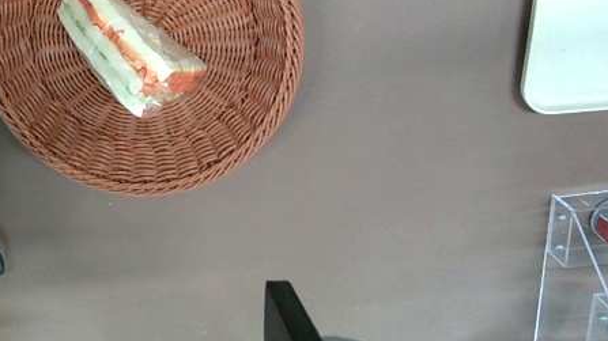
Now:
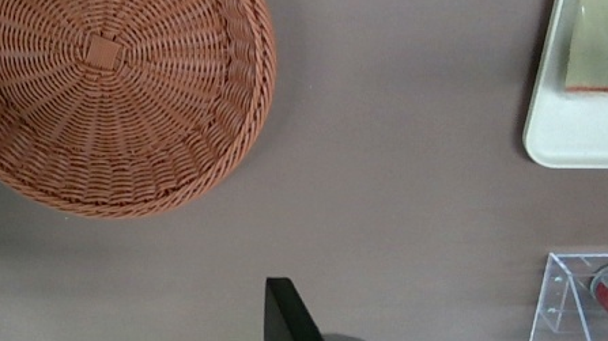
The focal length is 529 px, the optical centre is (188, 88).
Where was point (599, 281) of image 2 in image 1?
[598, 216]
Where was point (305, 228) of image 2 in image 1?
[332, 192]
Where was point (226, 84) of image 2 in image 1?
[255, 62]
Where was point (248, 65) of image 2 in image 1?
[277, 41]
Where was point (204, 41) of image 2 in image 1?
[234, 23]
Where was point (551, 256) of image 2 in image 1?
[554, 197]
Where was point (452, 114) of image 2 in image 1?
[457, 74]
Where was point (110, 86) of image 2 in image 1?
hidden
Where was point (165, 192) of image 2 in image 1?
[207, 165]
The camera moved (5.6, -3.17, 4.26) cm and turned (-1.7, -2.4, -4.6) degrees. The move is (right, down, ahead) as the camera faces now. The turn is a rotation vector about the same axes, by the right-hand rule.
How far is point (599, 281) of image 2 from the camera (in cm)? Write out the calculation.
Same point in image 1: (598, 216)
Lens distortion: small
Without the rotation = (598, 216) rotated by (1.7, 2.4, 4.6) degrees = (620, 238)
Disparity in y = 238 − 281 = -43 px
Pixels from centre = 238 − 88 = 150 px
Depth = (focal length × move down − pixels from centre × move ahead) / disparity = (529 × (-3.17) − 150 × 4.26) / (-43) = (-1676.93 − 639) / (-43) = -2315.93 / (-43) = 53.9 cm
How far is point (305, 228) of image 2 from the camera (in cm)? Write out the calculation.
Same point in image 1: (332, 192)
Lens distortion: small
Without the rotation = (332, 192) rotated by (1.7, 2.4, 4.6) degrees = (347, 189)
Disparity in x = 347 − 305 = 42 px
Pixels from centre = 347 − 188 = 159 px
Depth = (focal length × move right − pixels from centre × move ahead) / disparity = (529 × 5.6 − 159 × 4.26) / 42 = (2962.4 − 677.34) / 42 = 2285.06 / 42 = 54.4 cm
